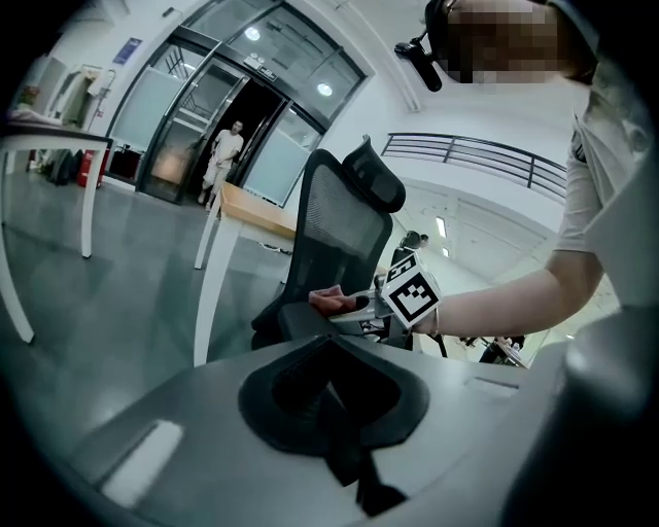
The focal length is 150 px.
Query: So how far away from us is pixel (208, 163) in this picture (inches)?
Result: Along the camera's viewing axis, pixel (208, 163) is 77.4 in out.
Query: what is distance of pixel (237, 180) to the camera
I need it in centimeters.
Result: Pixel (237, 180) lies at roughly 228.0 cm from the camera.
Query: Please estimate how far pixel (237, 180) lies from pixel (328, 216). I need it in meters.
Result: The actual distance between pixel (237, 180) and pixel (328, 216) is close to 2.740 m.
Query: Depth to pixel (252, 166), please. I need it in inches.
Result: The camera sees pixel (252, 166) at a depth of 89.5 in.
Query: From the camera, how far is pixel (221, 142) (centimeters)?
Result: The distance between the lens and pixel (221, 142) is 185.4 cm.
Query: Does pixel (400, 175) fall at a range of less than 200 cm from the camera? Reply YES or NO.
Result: NO
